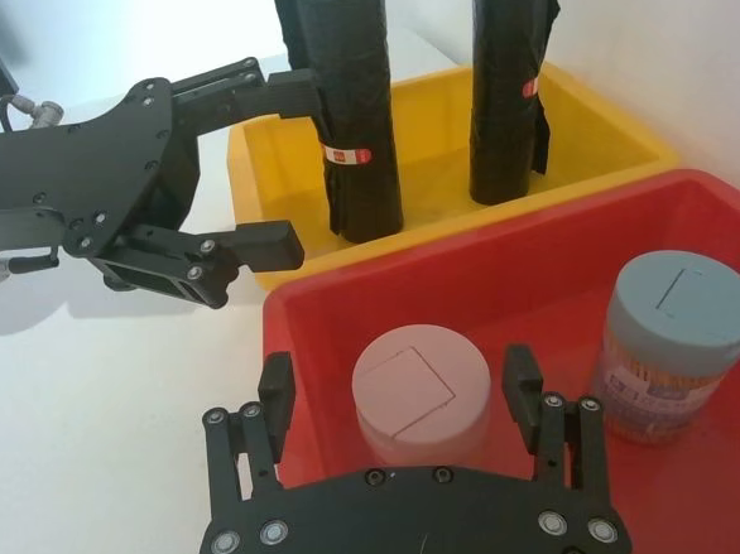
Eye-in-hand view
Check whether the distance from the camera to point (610, 212) exceeds 20 inches. (yes/no) No.
So how far away from us is point (580, 157) in this picture? A rough figure will do. Tell me briefly. Estimated at 13 inches.
how far between point (643, 52) and point (436, 49)
A rough figure will do. Tell me briefly. Straight line: 12 inches.
